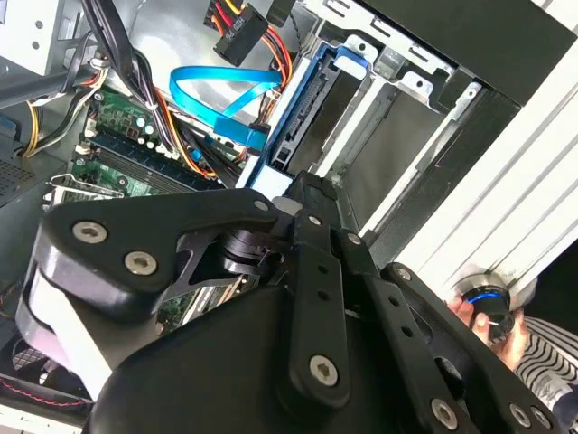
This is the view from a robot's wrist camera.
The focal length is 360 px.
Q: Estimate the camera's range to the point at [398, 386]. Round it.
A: Depth: 7 cm.
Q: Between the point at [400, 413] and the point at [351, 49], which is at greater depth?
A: I'd go with the point at [351, 49].
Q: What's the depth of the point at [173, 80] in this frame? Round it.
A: I'd estimate 18 cm.
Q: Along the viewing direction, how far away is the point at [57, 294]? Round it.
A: It's 7 cm away.
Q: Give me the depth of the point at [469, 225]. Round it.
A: The camera is 41 cm from the point at [469, 225].
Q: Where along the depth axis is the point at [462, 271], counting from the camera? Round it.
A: 44 cm.
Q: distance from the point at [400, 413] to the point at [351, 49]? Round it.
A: Straight line: 16 cm.
